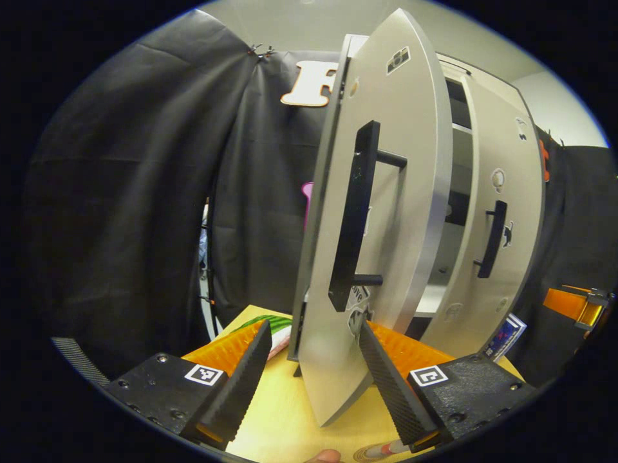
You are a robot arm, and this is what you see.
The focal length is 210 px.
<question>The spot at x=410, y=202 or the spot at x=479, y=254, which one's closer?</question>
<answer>the spot at x=410, y=202</answer>
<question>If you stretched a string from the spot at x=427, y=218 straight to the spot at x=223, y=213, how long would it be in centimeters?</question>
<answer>~69.9 cm</answer>
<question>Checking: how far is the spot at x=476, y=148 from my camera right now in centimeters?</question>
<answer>~15.8 cm</answer>
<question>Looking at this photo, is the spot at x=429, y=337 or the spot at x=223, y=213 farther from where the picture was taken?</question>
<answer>the spot at x=223, y=213</answer>
